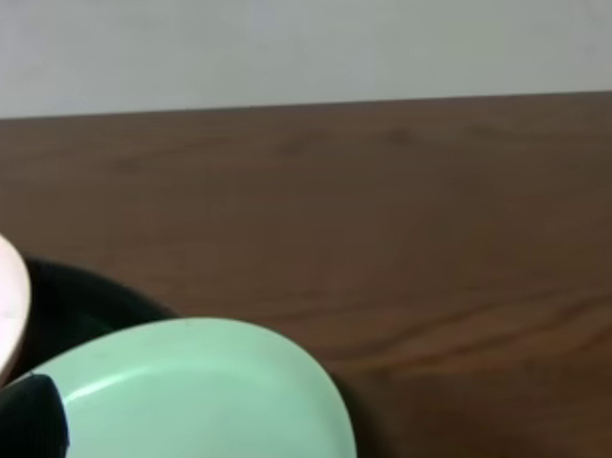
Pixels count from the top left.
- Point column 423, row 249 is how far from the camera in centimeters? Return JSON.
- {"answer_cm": 40.5}
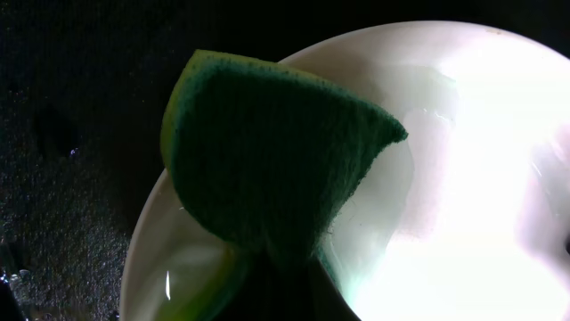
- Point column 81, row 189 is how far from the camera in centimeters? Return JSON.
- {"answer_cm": 9.8}
